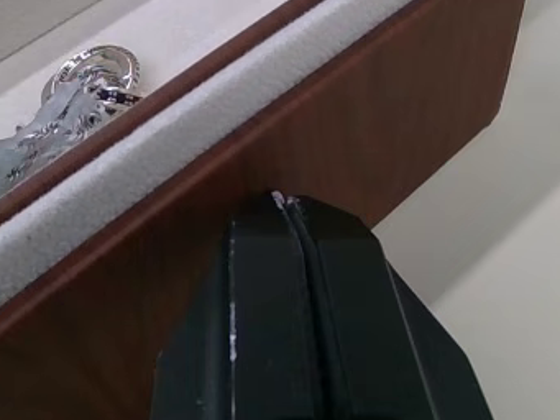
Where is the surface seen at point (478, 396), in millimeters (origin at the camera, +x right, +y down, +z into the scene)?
(19, 18, 63)

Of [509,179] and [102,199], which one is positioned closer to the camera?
[102,199]

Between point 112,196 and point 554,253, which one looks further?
point 554,253

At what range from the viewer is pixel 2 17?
144 millimetres

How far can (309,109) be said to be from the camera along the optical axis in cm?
9.4

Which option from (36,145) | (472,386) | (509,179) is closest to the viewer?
(472,386)

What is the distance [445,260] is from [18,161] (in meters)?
0.09

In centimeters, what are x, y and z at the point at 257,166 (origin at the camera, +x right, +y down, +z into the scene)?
(-0.3, -0.6, 9.3)

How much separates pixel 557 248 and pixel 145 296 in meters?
0.09

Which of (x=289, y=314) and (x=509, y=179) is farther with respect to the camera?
(x=509, y=179)

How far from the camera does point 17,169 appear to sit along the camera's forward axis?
4.66 inches

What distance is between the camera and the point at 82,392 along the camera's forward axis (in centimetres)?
9.4

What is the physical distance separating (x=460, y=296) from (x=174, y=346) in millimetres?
80

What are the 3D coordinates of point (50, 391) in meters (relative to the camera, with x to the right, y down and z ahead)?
(-0.032, 0.025, 0.089)

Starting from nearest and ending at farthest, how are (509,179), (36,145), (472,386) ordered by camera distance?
1. (472,386)
2. (36,145)
3. (509,179)

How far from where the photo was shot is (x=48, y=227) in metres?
0.08

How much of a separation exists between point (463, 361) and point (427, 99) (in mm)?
66

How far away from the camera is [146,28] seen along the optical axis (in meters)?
0.15

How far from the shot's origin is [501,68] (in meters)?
0.14

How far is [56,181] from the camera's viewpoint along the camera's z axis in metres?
0.08

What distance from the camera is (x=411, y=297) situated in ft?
0.24

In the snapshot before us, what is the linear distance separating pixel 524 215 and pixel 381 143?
0.04m

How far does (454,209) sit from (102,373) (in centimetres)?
8.3
